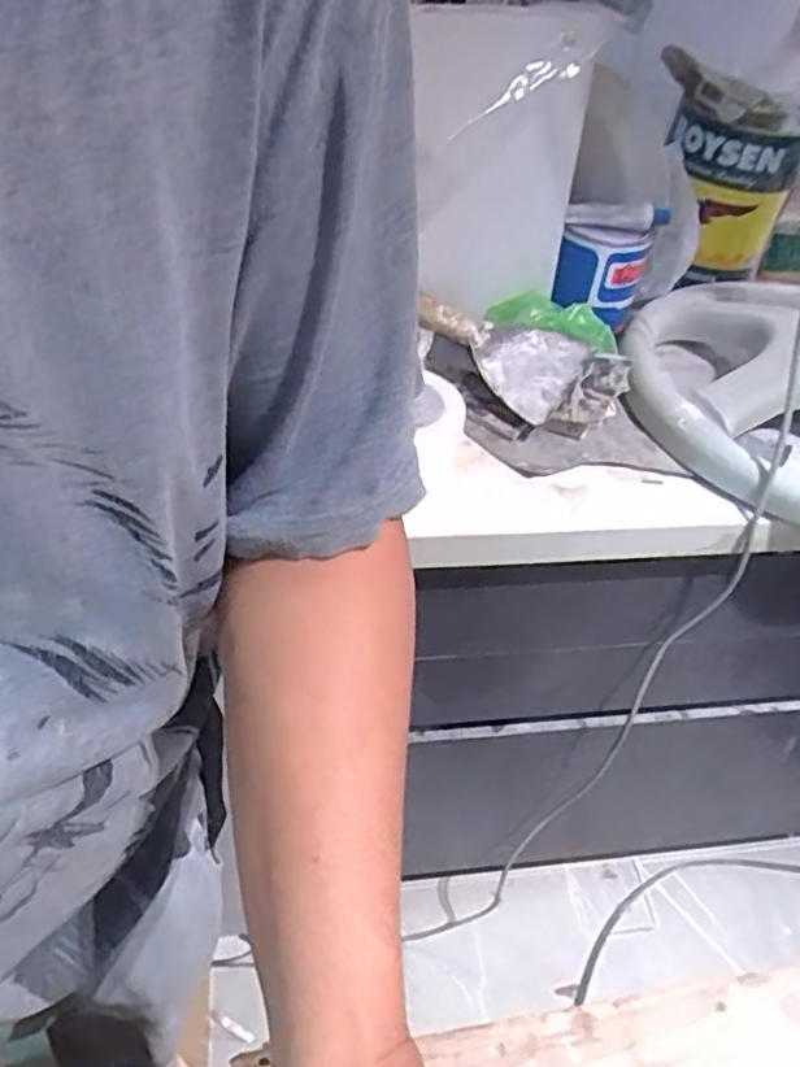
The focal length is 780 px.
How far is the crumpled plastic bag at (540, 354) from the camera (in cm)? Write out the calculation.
Opposite edges: (474, 362), (627, 362)
Physical span ~ 15.2 cm
Span in pixels = 627 - 474 = 153 px
Depth = focal length * physical span / span in pixels = 780 * 15.2 / 153 = 77.5 cm
